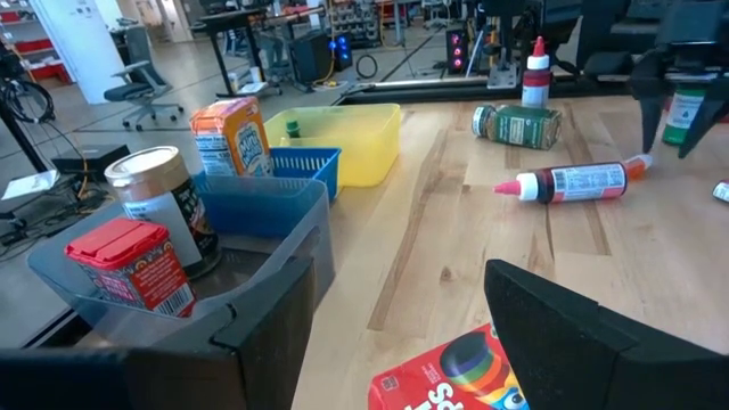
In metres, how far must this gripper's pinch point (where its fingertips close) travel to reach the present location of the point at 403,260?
0.243

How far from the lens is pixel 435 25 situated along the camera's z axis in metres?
3.718

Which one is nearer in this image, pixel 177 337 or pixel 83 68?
pixel 177 337

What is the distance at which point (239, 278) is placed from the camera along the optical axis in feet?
1.138

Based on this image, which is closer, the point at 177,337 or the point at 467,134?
the point at 177,337

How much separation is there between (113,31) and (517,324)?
4.373 m

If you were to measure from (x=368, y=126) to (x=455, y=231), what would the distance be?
0.696ft

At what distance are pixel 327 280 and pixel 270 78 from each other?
3408mm

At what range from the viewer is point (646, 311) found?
266 millimetres

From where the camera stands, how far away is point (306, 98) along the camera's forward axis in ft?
9.196

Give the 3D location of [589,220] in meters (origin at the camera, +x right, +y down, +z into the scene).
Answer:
(0.217, 0.011, 0.359)

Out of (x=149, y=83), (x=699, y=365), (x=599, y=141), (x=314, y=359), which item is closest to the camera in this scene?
(x=699, y=365)

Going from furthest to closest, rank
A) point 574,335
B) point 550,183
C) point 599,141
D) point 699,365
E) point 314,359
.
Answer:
point 599,141 > point 550,183 > point 314,359 > point 574,335 > point 699,365

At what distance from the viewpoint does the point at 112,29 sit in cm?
339.8

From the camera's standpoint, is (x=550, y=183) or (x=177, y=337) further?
(x=550, y=183)

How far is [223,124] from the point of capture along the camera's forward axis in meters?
0.364

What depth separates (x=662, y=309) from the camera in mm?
266

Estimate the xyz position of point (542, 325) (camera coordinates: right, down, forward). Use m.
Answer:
(0.037, 0.025, 0.077)

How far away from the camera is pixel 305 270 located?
0.312ft

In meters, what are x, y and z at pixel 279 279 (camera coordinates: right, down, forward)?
(-0.021, 0.017, 0.088)

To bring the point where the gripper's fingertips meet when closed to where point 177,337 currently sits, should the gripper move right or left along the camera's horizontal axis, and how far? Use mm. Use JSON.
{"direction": "left", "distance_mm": 42}

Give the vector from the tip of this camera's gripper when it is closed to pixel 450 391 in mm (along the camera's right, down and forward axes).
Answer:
(32, 73, 75)

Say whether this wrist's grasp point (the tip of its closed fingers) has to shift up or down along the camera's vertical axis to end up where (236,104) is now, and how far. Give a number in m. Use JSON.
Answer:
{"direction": "up", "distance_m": 0.130}

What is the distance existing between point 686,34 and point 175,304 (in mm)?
511

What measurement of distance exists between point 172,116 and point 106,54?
1196 millimetres

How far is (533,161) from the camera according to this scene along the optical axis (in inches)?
18.53

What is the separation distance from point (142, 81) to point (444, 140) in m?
3.710
